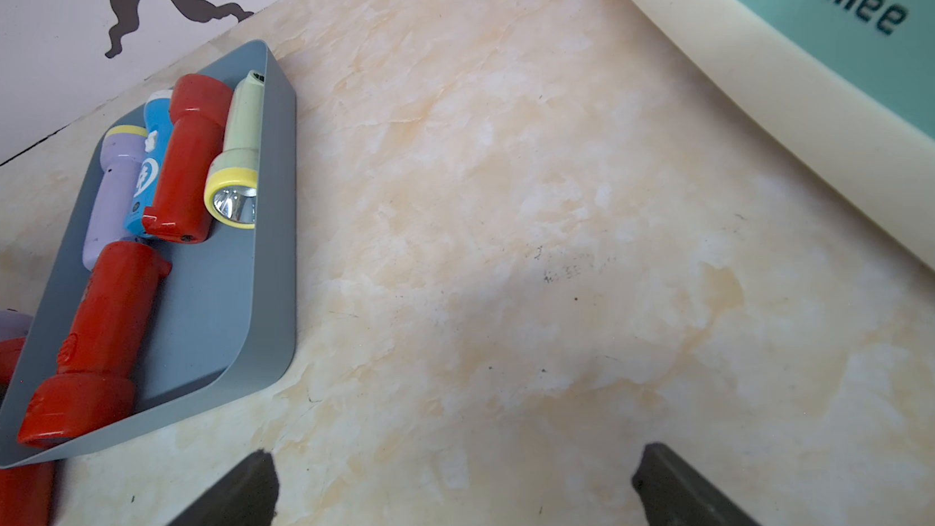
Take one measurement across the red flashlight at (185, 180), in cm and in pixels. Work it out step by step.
Real span ≈ 12.6 cm
Edges: (171, 241), (210, 77)
Span in the image = √((210 - 171)² + (241 - 77)²) = 169 px
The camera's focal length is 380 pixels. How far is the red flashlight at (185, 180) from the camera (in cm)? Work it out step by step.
Depth = focal length · real span / span in the image = 380 · 12.6 / 169 = 28.3 cm
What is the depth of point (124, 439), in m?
0.234
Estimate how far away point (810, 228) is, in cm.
15.9
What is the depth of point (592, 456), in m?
0.154
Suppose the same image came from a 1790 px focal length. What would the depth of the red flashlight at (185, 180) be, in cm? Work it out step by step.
Depth = focal length · real span / span in the image = 1790 · 12.6 / 169 = 133.5 cm
